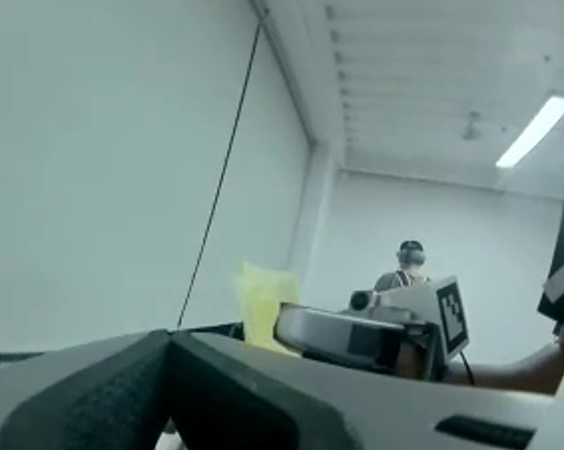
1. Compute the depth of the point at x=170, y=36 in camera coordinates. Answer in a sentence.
The camera is separated from the point at x=170, y=36 by 0.87 m.
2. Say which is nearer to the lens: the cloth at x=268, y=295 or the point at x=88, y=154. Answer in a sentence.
Of the cloth at x=268, y=295 and the point at x=88, y=154, the one in front from the camera's view is the cloth at x=268, y=295.
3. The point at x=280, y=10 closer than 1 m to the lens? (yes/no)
no
